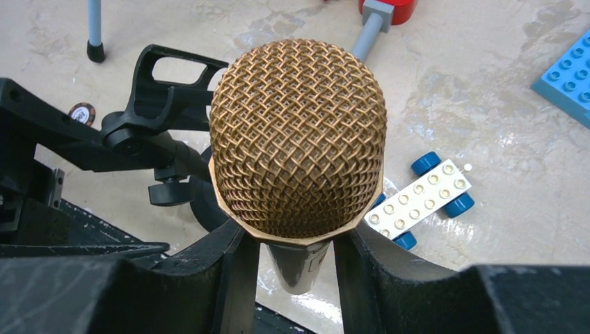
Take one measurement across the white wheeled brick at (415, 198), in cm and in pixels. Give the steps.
Physical size ≈ 3.1 cm
Edge pixels: (407, 185), (427, 215)
Size in the image = √((427 − 407)² + (215 − 185)²) = 36 px
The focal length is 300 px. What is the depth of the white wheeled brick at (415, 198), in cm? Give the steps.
Depth = focal length × physical size ÷ size in the image = 300 × 3.1 ÷ 36 = 25.8 cm
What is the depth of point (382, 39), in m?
0.341
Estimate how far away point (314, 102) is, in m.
0.072
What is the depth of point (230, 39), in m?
0.376
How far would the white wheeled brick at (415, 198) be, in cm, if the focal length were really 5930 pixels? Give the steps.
Depth = focal length × physical size ÷ size in the image = 5930 × 3.1 ÷ 36 = 510.6 cm
